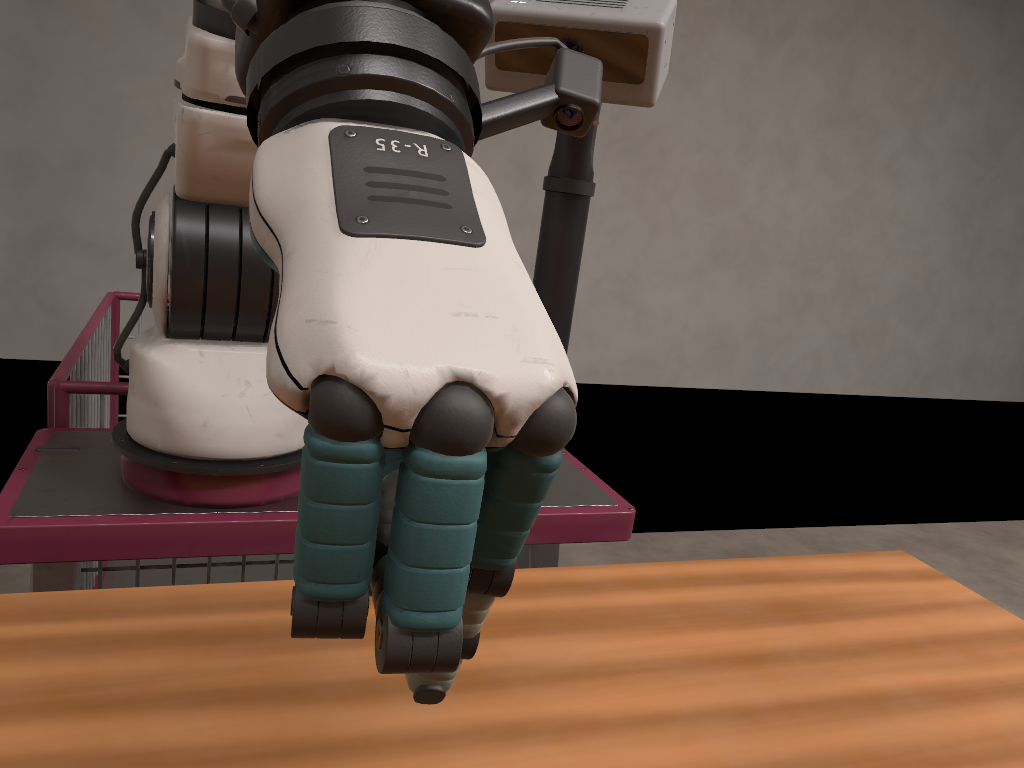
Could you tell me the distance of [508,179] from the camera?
15.129ft

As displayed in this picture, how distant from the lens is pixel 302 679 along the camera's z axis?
45.4 cm

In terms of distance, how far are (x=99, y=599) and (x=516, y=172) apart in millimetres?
4333

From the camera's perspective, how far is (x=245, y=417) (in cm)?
63.0

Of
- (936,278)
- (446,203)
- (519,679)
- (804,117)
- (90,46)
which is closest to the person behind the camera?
(446,203)

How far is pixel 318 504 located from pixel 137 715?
0.323 m

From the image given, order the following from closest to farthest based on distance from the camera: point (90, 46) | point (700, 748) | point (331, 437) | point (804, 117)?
point (331, 437) → point (700, 748) → point (90, 46) → point (804, 117)

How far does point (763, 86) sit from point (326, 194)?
538.8cm

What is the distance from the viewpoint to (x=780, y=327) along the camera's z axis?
5542 millimetres

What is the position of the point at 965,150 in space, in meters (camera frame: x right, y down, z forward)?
(3.180, -1.637, 5.686)

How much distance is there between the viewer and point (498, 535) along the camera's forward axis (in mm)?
184

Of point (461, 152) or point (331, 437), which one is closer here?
point (331, 437)

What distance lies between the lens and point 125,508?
611mm

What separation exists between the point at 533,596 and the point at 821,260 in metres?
5.445

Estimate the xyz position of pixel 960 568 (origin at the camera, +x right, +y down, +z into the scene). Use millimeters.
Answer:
(1646, 677, 2977)

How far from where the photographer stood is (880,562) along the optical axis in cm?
72.7

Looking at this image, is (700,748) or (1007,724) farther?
(1007,724)

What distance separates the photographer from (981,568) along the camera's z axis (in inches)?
118.24

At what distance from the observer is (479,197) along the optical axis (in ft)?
0.667

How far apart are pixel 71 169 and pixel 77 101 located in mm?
315

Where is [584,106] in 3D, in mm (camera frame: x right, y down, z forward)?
(25, -97, 283)

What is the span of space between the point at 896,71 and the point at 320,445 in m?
6.116
